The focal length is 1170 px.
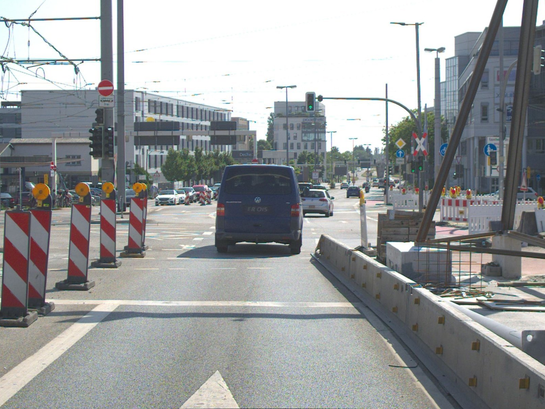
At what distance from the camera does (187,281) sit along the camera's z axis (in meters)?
17.9

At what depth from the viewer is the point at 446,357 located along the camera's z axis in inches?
366

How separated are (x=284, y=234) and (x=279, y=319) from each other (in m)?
11.4

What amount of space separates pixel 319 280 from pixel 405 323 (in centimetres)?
617

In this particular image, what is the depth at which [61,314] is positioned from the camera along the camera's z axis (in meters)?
13.4

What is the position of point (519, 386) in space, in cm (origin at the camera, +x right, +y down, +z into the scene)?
(141, 103, 668)

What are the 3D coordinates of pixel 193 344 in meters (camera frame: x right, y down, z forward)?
(-0.73, 1.30, 10.90)

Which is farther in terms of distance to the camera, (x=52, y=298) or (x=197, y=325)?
(x=52, y=298)

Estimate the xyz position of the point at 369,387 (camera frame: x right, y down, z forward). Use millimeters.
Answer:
(724, 1360, 8752)

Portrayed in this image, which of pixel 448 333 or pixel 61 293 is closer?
pixel 448 333

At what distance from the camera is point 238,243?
2533 centimetres

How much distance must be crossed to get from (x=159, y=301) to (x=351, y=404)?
22.8 feet

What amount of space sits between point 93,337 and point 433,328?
3379mm

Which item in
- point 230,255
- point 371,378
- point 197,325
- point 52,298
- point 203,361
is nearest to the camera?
point 371,378

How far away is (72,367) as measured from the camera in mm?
9517

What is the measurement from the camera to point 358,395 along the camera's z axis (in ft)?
28.2

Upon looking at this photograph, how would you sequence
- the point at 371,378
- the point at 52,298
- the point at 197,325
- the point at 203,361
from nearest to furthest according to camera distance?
the point at 371,378 < the point at 203,361 < the point at 197,325 < the point at 52,298

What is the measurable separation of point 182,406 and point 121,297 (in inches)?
300

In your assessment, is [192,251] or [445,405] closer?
[445,405]

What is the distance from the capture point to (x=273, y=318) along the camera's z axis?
1333cm

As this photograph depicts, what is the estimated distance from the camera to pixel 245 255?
24.5m

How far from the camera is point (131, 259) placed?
2261 cm

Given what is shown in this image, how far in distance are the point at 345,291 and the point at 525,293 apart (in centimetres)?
295
